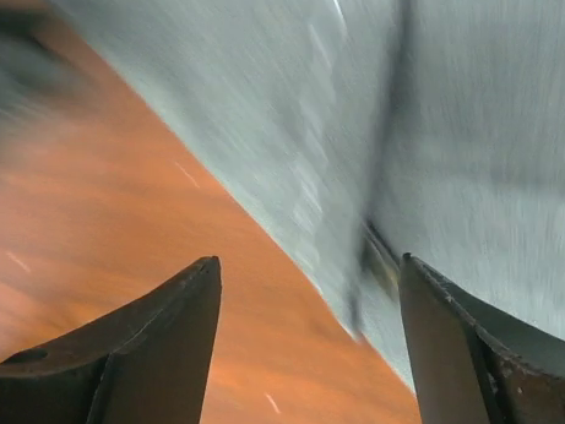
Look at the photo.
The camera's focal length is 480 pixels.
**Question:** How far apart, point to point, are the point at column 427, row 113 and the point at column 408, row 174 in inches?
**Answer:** 1.0 in.

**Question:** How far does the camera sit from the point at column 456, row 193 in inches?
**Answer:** 6.9 in.

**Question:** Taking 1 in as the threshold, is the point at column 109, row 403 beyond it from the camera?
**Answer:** Yes.

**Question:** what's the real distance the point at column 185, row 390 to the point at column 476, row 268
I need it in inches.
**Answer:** 5.0 in.

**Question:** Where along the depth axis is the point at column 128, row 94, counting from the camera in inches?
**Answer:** 8.8 in.

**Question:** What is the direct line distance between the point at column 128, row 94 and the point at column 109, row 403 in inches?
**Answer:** 7.0 in.

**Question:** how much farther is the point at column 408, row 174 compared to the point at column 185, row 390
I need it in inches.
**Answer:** 2.7 in.

